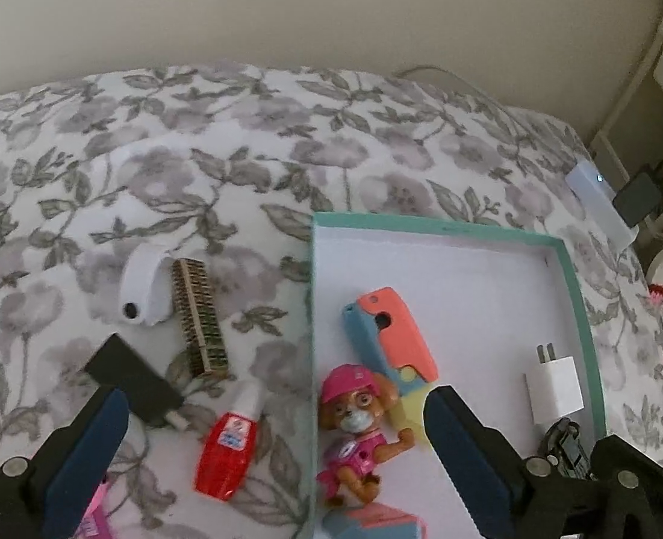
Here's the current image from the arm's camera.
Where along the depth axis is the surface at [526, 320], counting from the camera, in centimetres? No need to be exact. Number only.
28
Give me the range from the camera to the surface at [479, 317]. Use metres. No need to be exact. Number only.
0.27
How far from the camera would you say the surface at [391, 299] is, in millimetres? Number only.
239
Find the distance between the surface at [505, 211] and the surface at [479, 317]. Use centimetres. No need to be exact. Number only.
13
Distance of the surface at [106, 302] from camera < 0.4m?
yep
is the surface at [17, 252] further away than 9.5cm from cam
yep
